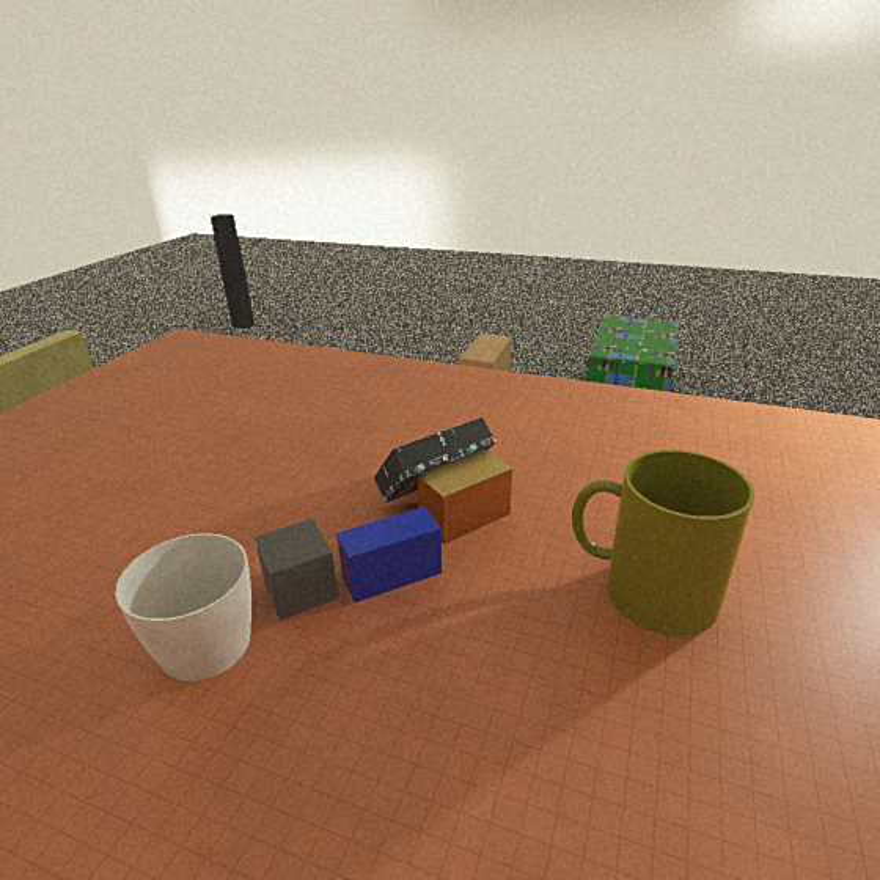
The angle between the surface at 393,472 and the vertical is 1 degree.
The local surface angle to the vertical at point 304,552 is 89 degrees.
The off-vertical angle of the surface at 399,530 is 90 degrees.
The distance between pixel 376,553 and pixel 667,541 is 222 millimetres.
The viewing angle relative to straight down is 59 degrees.
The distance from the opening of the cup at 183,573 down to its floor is 73 millimetres.
